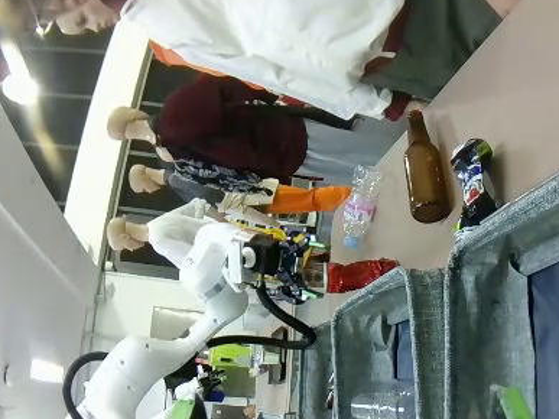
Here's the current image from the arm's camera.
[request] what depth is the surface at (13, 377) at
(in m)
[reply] 3.336 m
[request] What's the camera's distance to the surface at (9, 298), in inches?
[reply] 131.4 in
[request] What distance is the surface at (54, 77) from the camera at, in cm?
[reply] 539.1 cm
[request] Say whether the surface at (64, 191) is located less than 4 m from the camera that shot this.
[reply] No
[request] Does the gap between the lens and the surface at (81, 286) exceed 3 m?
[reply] Yes
